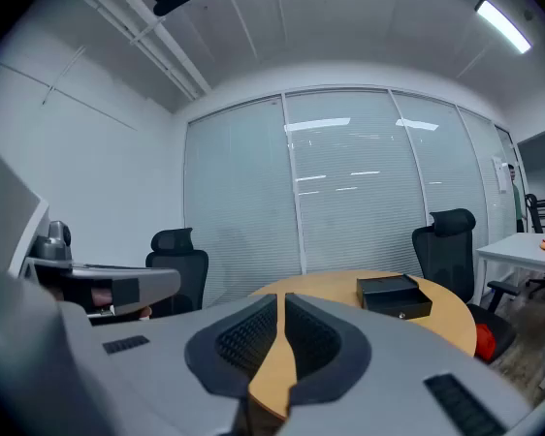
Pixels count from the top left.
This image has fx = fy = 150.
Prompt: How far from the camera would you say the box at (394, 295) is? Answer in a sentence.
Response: The box at (394, 295) appears at a camera distance of 40.6 cm.

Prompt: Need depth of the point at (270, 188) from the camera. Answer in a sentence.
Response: The range from the camera to the point at (270, 188) is 111.4 cm.

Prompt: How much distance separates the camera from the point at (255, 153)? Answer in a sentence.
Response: Looking through the camera, the point at (255, 153) is about 115.5 cm away.

